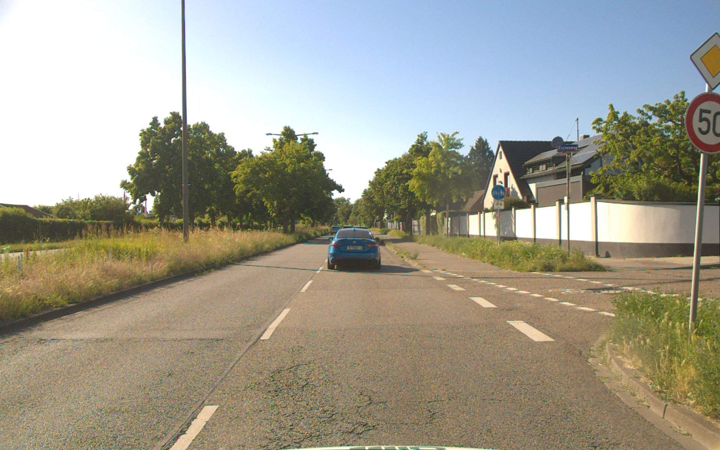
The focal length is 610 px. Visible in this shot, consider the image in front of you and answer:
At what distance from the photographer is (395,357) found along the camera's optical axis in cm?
684

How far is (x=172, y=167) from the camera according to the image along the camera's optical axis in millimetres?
73725

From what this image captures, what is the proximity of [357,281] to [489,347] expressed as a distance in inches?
380

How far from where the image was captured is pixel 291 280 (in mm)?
17101

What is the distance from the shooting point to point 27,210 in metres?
59.4

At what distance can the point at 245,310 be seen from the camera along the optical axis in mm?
10757

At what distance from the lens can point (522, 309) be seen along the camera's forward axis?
10380 mm

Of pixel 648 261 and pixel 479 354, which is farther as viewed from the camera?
pixel 648 261

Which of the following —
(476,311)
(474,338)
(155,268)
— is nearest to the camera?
(474,338)

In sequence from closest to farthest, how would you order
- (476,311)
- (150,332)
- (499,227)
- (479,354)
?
(479,354)
(150,332)
(476,311)
(499,227)

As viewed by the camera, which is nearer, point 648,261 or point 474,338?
point 474,338

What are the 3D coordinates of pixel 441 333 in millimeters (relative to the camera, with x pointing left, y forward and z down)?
(-1025, 8244, 1454)

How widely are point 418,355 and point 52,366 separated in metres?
3.99

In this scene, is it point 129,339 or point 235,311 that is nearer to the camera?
point 129,339

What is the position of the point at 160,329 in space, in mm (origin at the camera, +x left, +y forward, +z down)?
(2971, 8760, 1493)

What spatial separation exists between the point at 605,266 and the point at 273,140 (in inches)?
2216

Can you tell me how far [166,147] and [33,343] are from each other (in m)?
65.5

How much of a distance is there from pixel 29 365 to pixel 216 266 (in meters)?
15.5

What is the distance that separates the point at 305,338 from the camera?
314 inches

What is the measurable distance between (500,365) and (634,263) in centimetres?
1337

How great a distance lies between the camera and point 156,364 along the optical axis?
6606 mm

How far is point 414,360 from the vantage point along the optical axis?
6681 mm

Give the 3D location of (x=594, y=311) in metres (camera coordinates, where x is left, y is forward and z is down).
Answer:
(-3.69, 9.75, 1.38)
